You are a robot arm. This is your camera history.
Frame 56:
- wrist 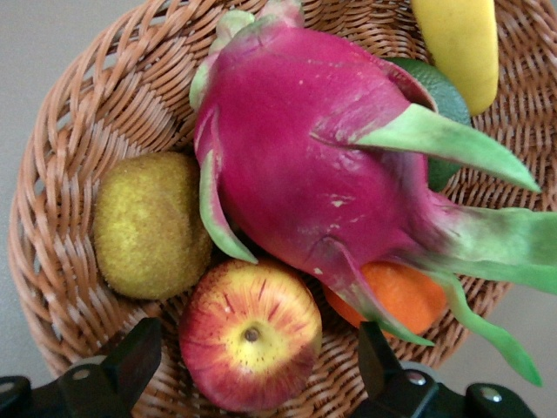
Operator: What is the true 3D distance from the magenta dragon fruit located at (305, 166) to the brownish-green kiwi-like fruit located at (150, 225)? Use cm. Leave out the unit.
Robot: 6.8
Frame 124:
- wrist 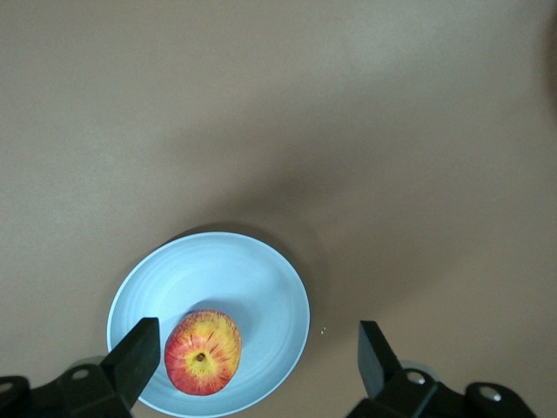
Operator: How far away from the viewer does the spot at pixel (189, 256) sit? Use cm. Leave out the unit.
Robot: 33.7
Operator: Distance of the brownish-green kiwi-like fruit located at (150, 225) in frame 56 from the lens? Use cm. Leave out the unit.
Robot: 13.8
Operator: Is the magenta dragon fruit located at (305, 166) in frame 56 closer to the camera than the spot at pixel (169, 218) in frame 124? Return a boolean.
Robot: True
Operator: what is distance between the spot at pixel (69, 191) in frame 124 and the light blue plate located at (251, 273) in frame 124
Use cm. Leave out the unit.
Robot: 19.2
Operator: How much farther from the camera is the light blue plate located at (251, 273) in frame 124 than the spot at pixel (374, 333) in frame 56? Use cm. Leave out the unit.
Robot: 22.1
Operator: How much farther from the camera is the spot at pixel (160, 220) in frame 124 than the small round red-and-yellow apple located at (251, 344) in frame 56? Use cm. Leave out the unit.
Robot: 17.8
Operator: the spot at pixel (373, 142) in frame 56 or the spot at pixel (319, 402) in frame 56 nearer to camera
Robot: spot at pixel (373, 142) in frame 56
